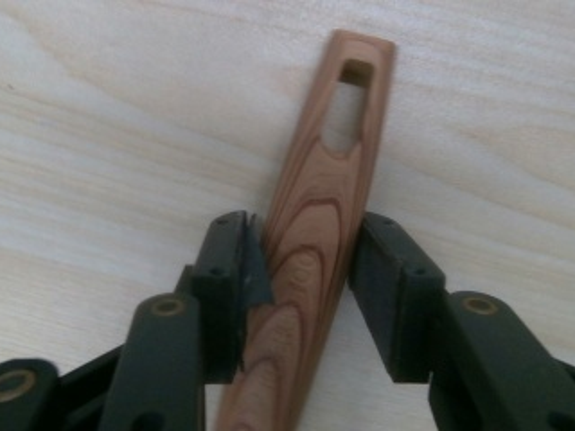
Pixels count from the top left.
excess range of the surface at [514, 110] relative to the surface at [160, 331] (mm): 50
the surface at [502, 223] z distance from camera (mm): 118
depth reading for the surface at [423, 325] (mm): 74
